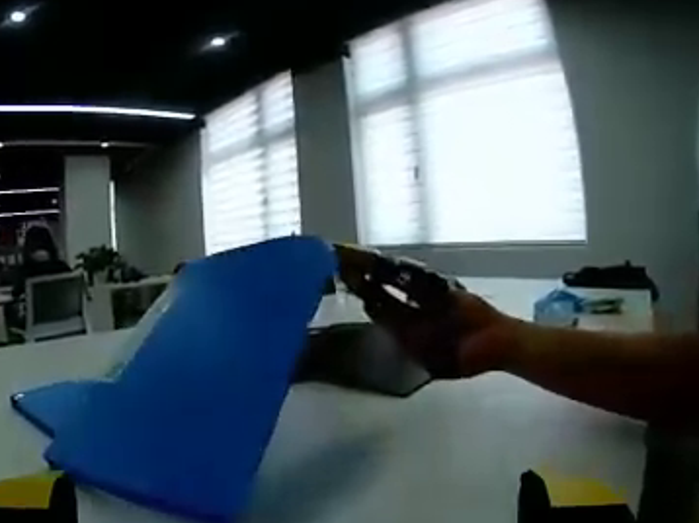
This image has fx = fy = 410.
1. Quick one: depth of point <434, 237>? Reply in plain English.
Seen from the camera, point <434, 237> lies at a depth of 3.02 m.
2. How far apart are point <514, 137> and point <535, 0> in real space, point to point? Reply in plain English.
The distance of point <514, 137> from point <535, 0> is about 1.00 m.
3. Give me the range from the camera to point <643, 209>. Reply in plain English.
The camera is separated from point <643, 209> by 1.90 m.
4. Would point <184, 190> be more than 2.7 m from the camera in this shot?
Yes.
5. 5 m: is point <535, 0> farther than that from the camera?
No.
6. Along the viewing direction, how far away is point <604, 451>? Reply in plain English.
The distance between the lens and point <604, 451> is 0.31 m.
7. For this image, determine the depth of point <514, 137>. Reply in plain English.
In camera coordinates, point <514, 137> has a depth of 2.46 m.
8. How much is the distance from point <643, 209> to point <434, 237>? Reply in plain English.
Point <434, 237> lies at a distance from point <643, 209> of about 1.54 m.
